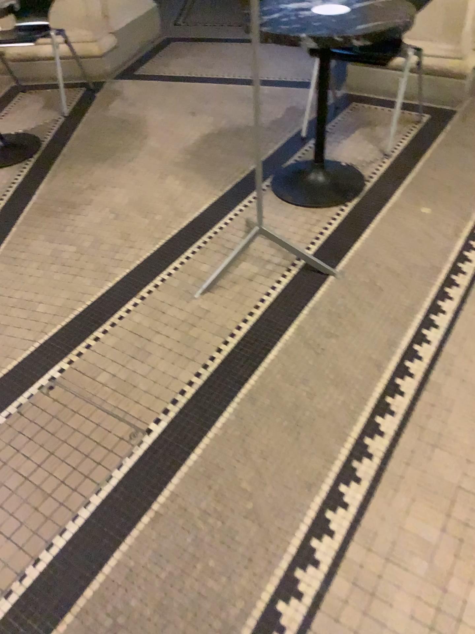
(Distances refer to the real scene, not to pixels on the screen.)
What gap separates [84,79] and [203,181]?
1.77m

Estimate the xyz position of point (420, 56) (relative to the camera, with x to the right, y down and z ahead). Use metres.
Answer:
(1.00, -1.38, 2.85)

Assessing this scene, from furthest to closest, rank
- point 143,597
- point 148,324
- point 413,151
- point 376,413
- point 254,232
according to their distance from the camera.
point 413,151 > point 254,232 > point 148,324 > point 376,413 > point 143,597

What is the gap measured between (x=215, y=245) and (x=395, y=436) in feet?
3.54

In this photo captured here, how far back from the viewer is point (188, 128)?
9.98ft

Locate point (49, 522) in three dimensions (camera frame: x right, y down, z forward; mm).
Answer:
(-465, 527, 1301)

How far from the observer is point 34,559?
48.5 inches

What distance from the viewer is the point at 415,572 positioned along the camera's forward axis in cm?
116

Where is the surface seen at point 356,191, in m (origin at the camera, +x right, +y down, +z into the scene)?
(0.55, -0.54, 2.39)

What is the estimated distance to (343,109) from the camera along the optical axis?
121 inches

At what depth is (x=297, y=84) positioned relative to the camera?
346 cm

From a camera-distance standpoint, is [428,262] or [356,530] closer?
[356,530]

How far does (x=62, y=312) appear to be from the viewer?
190cm

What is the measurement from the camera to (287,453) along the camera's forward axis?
1.41 metres

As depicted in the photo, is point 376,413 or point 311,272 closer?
point 376,413

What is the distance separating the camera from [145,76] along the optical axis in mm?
3766

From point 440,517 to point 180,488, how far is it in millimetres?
640

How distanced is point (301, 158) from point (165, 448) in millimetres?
1754

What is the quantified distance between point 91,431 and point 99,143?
6.54 feet

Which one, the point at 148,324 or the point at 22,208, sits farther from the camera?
the point at 22,208

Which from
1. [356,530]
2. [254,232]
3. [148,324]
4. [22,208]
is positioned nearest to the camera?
[356,530]

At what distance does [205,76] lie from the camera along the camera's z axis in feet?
12.1

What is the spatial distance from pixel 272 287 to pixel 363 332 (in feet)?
1.25
